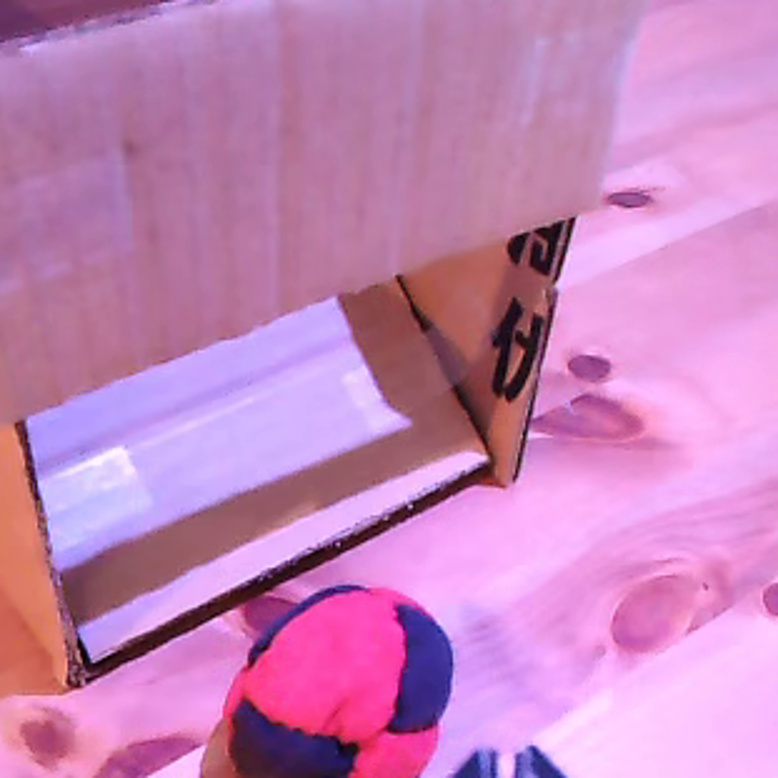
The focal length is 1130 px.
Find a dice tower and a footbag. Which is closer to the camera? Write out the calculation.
Dice tower: pixel (278, 151), depth: about 21.2 cm
Footbag: pixel (341, 694), depth: about 25.8 cm
Comparison: 21.2 < 25.8
Closer to the camera: dice tower
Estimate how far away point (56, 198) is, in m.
0.190
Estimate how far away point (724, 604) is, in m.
0.337
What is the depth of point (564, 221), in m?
0.287
